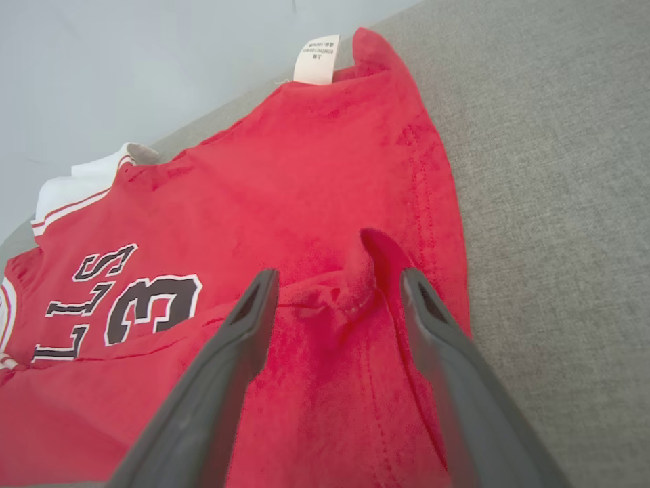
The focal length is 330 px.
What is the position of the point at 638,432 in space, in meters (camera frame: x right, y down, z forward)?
(0.085, 0.051, 0.081)

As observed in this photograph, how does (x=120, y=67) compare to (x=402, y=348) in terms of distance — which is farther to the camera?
(x=120, y=67)

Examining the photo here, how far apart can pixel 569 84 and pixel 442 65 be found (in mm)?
72

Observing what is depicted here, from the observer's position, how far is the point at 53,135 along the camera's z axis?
0.546m

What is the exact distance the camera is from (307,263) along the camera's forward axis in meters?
0.152

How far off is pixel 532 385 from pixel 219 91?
19.96 inches

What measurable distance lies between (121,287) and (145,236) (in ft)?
0.119

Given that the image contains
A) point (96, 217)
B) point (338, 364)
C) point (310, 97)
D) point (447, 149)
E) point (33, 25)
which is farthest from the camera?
point (33, 25)

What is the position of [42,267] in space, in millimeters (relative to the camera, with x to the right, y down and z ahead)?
(-231, 19, 285)

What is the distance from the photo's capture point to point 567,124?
130mm

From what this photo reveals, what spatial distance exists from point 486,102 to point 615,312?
11.0 centimetres

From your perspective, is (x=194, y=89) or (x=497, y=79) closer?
(x=497, y=79)

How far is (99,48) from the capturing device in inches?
17.27

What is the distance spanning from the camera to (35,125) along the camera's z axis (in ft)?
1.744

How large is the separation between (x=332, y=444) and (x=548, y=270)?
0.094 m

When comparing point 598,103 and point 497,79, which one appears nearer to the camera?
point 598,103

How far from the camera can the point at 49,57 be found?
44.6 centimetres

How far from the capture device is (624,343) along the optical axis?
90 millimetres

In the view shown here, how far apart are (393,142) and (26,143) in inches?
26.02

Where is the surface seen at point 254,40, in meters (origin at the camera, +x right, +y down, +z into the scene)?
(-0.087, -0.255, 0.421)

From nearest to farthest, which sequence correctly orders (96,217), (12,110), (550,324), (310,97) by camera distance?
(550,324) < (310,97) < (96,217) < (12,110)

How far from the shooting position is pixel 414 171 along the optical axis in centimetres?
15.1

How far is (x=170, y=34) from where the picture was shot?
42.6 centimetres
